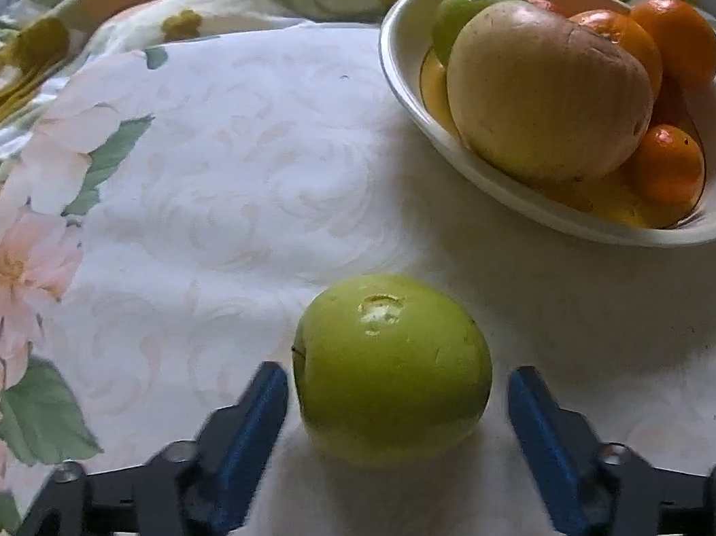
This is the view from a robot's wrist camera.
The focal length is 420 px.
Prompt: I'm curious how wide the green apple at x=393, y=370 is.
Response: 0.048 metres.

